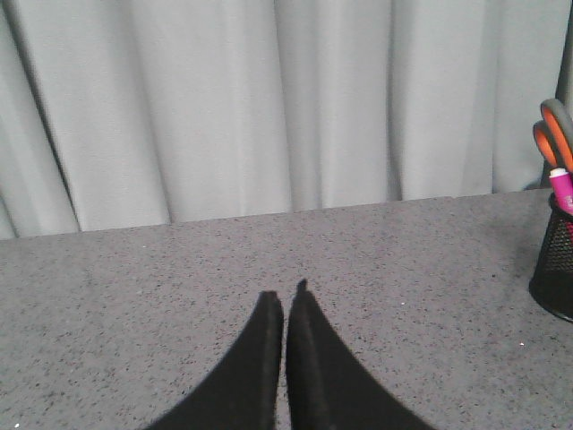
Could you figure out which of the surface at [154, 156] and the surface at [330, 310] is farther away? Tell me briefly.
The surface at [154, 156].
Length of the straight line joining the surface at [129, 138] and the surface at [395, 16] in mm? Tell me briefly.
338 millimetres
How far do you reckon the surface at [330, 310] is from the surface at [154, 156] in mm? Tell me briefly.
Approximately 277 millimetres.
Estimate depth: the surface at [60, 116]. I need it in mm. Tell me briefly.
About 475 millimetres from the camera.
